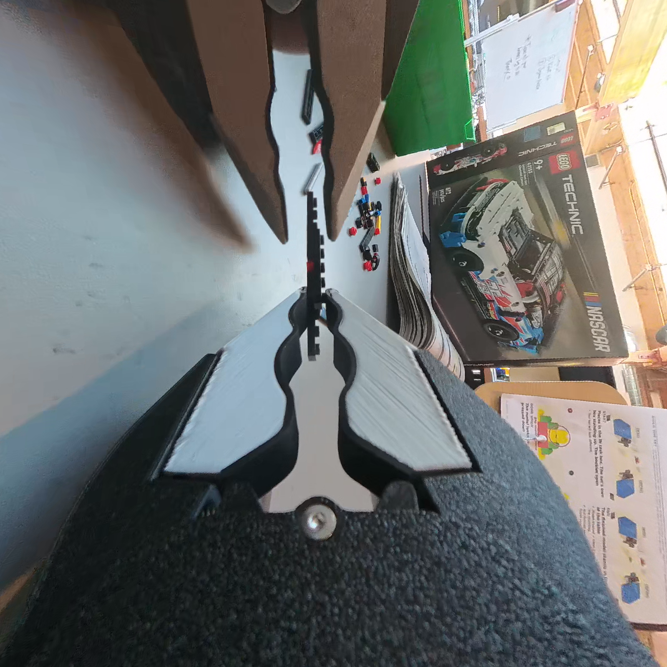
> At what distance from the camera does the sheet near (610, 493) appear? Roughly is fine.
The camera is 18 inches from the sheet near (610, 493).
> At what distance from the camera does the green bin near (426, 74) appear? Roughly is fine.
The camera is 13 inches from the green bin near (426, 74).
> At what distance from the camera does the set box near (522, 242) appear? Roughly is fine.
The camera is 22 inches from the set box near (522, 242).
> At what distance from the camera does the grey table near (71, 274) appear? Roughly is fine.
The camera is 3 inches from the grey table near (71, 274).
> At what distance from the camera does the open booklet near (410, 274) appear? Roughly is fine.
The camera is 14 inches from the open booklet near (410, 274).
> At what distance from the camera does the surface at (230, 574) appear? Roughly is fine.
The camera is 2 inches from the surface at (230, 574).
